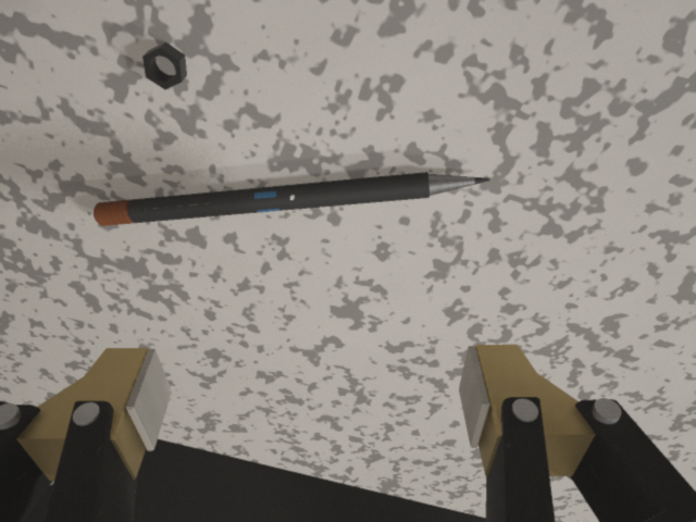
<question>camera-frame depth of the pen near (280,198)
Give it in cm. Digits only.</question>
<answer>15.4</answer>
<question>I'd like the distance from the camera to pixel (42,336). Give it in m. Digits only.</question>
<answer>0.215</answer>
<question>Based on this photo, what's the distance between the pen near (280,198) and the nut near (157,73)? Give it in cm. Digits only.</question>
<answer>4.7</answer>
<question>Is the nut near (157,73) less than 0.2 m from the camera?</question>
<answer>Yes</answer>
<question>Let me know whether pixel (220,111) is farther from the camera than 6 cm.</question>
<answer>Yes</answer>
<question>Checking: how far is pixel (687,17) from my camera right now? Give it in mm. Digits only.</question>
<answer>122</answer>
